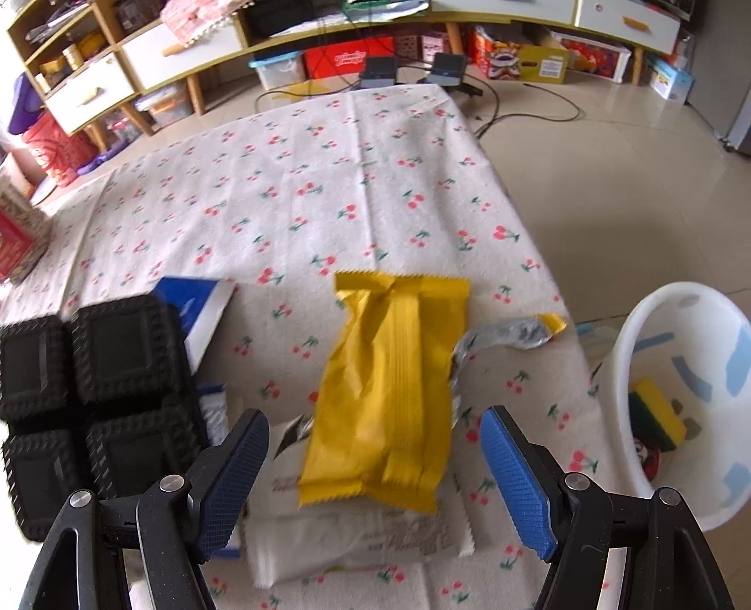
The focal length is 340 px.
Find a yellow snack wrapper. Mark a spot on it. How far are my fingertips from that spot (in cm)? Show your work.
Where the fingertips would meet: at (379, 408), depth ≈ 12.9 cm
Yellow snack wrapper: at (389, 399), depth ≈ 13.6 cm
Forward = object depth − fingertip depth = 13.6 − 12.9 = 0.7 cm
Right of the fingertips ≈ 0.4 cm
Down from the fingertips ≈ -0.2 cm
Straight-line distance = √(forward² + right² + down²) = √(0.7² + 0.4² + (-0.2)²) = 0.8 cm
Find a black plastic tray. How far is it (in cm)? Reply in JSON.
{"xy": [94, 399], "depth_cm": 9.9}
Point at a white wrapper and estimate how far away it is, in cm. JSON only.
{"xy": [356, 539], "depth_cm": 12.0}
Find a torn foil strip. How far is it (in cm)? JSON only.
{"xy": [507, 338], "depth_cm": 18.0}
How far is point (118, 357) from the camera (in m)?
0.111
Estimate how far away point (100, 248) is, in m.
0.249
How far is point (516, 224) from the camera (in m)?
0.216
